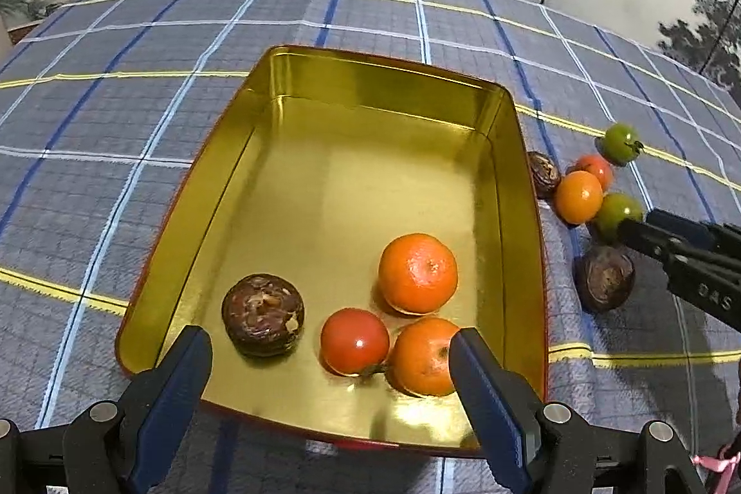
Q1. If a scanner read the photo column by column starting from the right, which would it reach first: the dark brown round fruit at column 264, row 309 or the orange tomato at column 578, row 195?
A1. The orange tomato

Q2. If the orange tomato at column 578, row 195 slid sideways at a constant speed, which way, left or right, would get it out of the photo later?
A2. Left

